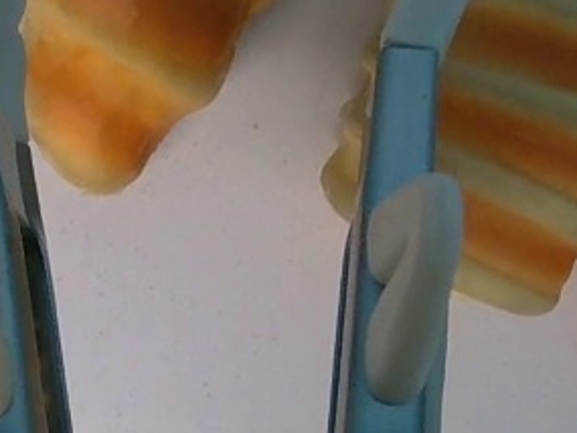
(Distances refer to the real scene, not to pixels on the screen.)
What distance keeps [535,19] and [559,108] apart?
0.016 m

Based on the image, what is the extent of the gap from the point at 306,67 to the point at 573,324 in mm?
93

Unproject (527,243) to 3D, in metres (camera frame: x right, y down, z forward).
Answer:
(0.046, 0.006, 0.160)

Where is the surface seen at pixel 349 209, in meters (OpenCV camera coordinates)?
(0.012, -0.001, 0.166)

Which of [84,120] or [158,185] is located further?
[158,185]

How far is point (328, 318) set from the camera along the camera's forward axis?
19.7 cm

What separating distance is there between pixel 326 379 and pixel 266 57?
0.260 ft

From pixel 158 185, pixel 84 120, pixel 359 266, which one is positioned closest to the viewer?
pixel 359 266

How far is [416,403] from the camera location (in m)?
0.076

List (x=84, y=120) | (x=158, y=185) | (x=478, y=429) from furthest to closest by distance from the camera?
(x=478, y=429) → (x=158, y=185) → (x=84, y=120)

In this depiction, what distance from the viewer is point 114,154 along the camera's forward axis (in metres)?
0.158

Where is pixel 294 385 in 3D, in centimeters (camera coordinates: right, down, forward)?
(0.1, 4.3, 19.8)

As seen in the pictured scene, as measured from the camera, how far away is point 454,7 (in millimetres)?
98

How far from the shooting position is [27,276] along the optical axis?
8.4 centimetres

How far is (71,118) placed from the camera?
0.153 m

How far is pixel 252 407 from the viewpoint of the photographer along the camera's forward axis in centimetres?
19.7

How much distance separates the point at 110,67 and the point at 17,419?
8.9cm

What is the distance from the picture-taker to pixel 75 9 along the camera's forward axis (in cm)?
14.2

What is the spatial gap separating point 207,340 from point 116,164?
55 mm

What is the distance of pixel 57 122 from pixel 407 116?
0.087 metres

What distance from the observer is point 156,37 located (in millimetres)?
145

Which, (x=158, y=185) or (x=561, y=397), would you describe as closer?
(x=158, y=185)
